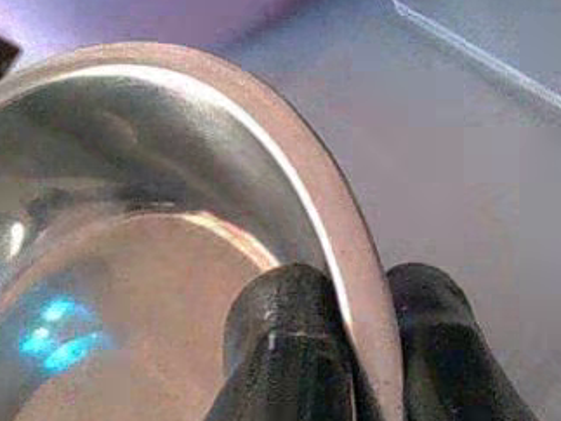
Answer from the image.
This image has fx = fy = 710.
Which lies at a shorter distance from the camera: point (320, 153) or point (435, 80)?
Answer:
Point (320, 153).
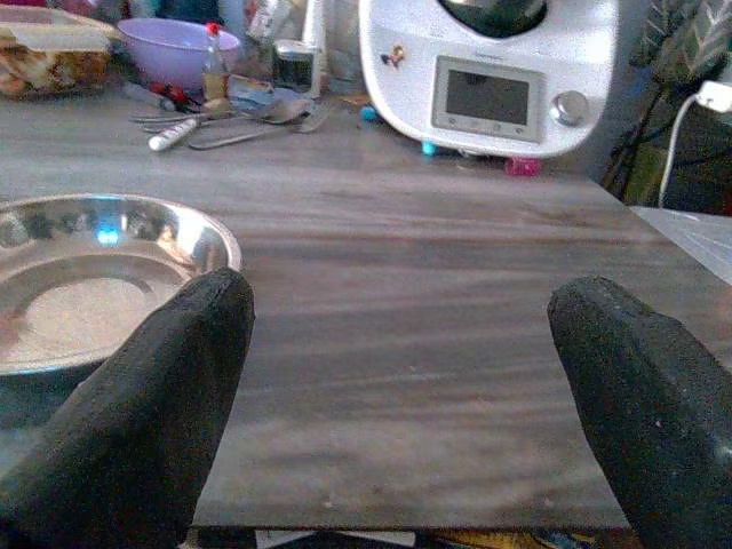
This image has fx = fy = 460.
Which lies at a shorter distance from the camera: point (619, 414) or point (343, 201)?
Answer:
Point (619, 414).
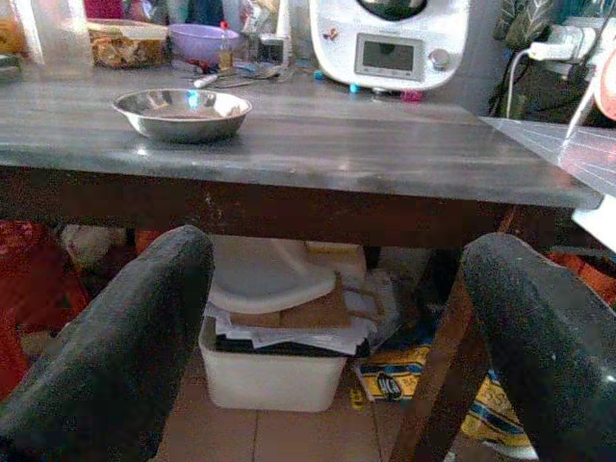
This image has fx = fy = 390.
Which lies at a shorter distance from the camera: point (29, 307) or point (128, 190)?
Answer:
Point (128, 190).
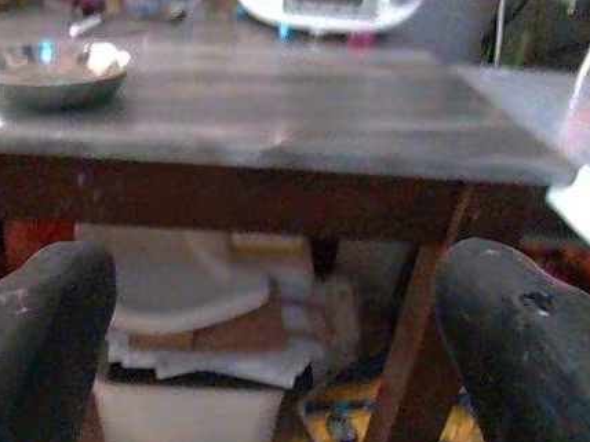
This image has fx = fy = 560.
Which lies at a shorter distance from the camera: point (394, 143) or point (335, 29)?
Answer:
Point (394, 143).
